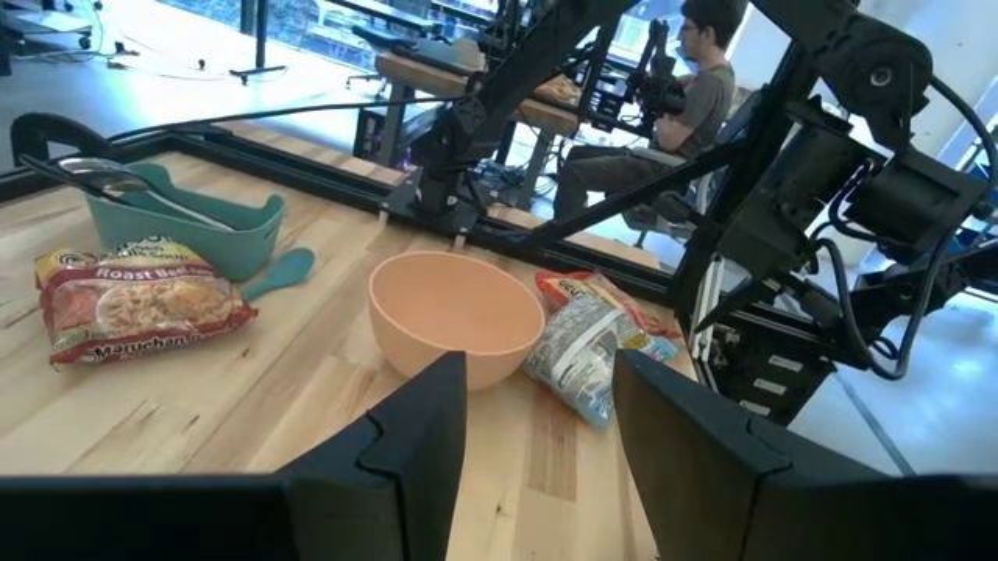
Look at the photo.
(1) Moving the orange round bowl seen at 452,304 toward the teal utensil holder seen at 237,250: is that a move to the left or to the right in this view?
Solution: left
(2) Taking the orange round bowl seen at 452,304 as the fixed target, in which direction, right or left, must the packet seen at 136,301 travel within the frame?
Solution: right
